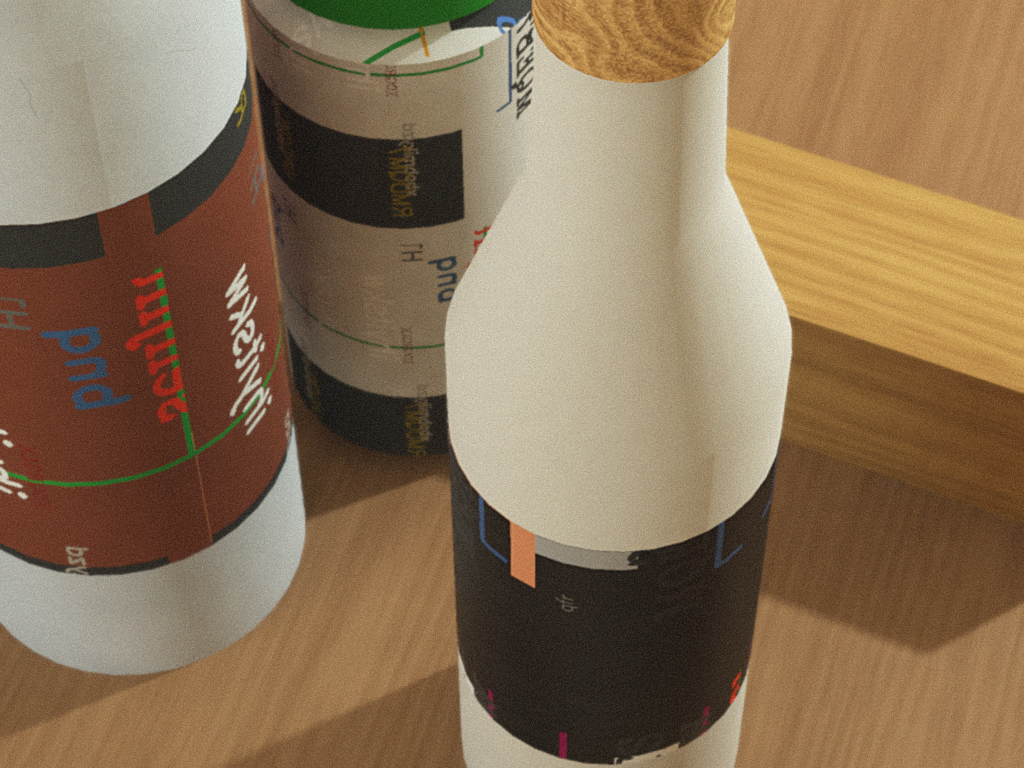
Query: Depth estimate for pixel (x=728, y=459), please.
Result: 41.3 cm
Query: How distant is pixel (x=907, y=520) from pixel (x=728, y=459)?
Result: 16.5 cm
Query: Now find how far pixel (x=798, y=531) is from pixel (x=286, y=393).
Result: 12.6 cm
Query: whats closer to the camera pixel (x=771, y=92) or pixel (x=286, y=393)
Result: pixel (x=286, y=393)
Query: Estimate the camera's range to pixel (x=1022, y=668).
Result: 54.3 cm
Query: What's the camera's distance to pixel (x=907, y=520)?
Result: 56.7 cm
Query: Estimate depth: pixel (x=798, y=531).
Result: 56.5 cm
